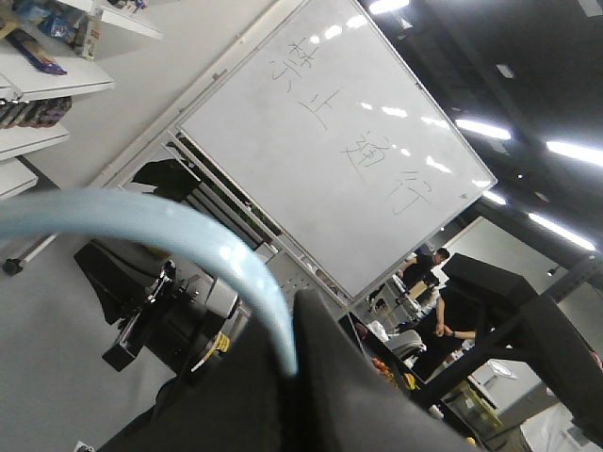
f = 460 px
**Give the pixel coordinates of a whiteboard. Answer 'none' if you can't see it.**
(331, 141)

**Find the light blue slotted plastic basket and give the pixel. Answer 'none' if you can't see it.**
none

